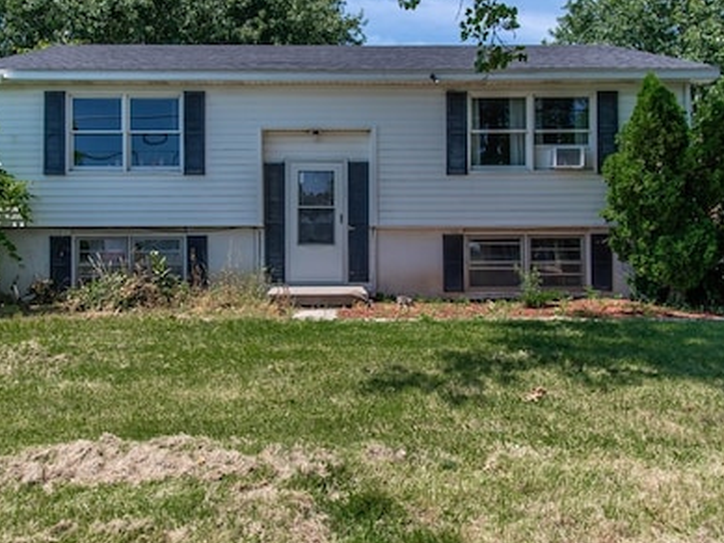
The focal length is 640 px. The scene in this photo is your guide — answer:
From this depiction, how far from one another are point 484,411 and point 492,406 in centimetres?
13

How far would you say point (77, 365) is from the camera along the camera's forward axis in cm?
539

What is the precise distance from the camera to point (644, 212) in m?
8.91

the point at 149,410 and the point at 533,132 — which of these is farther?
the point at 533,132

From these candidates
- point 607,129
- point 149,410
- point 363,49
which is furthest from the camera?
point 363,49

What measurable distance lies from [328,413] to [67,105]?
7.88 m

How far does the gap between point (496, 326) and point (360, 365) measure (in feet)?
8.01

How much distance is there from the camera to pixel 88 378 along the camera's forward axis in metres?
5.00

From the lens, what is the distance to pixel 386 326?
23.7 feet

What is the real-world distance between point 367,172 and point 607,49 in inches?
210

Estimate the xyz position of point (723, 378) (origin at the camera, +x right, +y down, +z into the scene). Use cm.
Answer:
(269, 79, 506)

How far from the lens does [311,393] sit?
15.0 ft

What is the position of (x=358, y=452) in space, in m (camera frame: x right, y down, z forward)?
(-0.03, 0.96, 3.47)

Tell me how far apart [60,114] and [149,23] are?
9.03 metres

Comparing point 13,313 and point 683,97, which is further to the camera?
point 683,97

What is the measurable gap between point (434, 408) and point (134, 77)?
24.7 feet

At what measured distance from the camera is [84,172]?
971 cm

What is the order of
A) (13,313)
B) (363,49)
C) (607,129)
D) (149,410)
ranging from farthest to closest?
(363,49)
(607,129)
(13,313)
(149,410)

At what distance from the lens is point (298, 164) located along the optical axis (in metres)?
10.2

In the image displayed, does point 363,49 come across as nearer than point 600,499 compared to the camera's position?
No

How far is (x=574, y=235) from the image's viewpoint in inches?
420

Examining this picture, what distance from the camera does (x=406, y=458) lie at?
11.2ft

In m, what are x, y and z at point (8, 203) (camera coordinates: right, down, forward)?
(-5.23, -1.00, 9.05)
